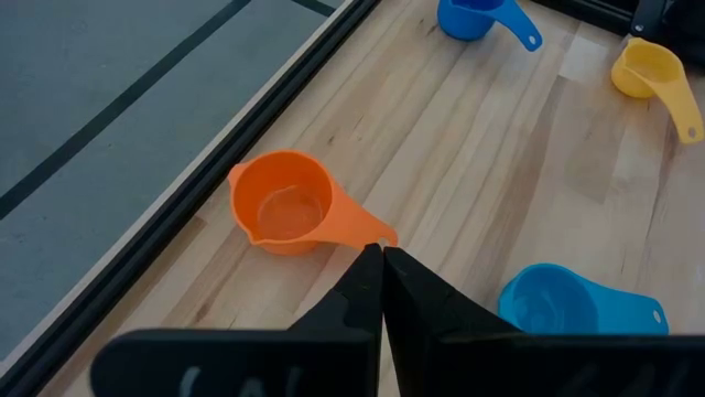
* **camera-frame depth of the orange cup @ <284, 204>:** 13.6 inches.
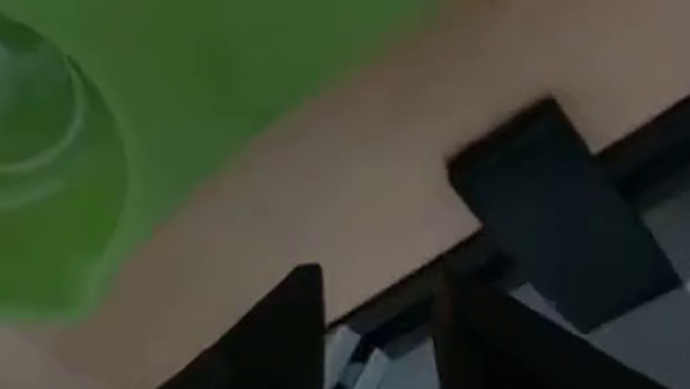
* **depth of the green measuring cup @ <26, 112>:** 5.0 inches.
